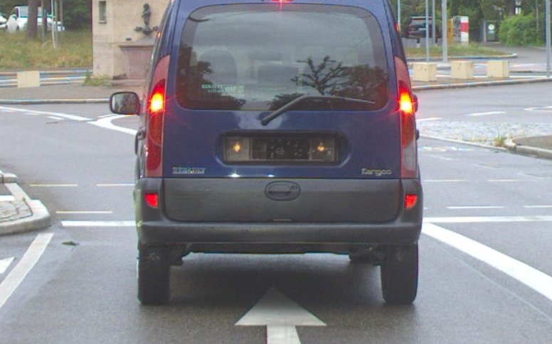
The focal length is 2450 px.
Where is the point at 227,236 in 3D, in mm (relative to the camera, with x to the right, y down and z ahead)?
(-261, 349, 13366)

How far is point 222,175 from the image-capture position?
1336 cm

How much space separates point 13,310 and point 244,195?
1.59 metres

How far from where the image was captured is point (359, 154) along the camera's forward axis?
1337 cm

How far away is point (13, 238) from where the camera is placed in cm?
1871

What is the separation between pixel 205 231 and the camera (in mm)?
13363

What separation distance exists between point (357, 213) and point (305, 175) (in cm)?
35

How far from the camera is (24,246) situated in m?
18.3

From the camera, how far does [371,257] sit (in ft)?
45.0

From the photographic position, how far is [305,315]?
13694mm

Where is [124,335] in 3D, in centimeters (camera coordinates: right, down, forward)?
(-80, 86, 1306)

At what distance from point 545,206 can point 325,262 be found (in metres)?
8.87

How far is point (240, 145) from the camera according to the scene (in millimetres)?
13260

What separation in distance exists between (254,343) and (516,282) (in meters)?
2.92

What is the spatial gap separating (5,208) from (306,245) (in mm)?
7686

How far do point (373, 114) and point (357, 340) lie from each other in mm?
1307

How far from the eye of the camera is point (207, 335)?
510 inches

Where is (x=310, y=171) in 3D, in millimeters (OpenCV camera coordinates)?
(190, -1, 13383)
